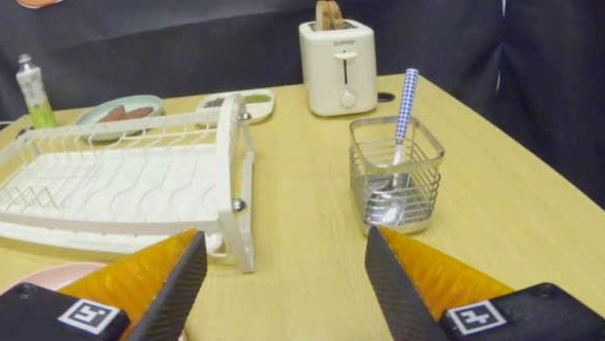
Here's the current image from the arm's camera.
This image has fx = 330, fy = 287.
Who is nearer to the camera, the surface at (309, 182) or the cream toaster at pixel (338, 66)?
the surface at (309, 182)
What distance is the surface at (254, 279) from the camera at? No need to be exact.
281 millimetres
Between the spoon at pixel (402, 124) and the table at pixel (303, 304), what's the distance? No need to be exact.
214 millimetres
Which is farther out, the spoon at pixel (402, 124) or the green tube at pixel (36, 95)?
the green tube
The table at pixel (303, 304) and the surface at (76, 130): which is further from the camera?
the surface at (76, 130)
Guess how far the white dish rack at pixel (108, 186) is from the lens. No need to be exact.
396 millimetres
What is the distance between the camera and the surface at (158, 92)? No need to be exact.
829 millimetres
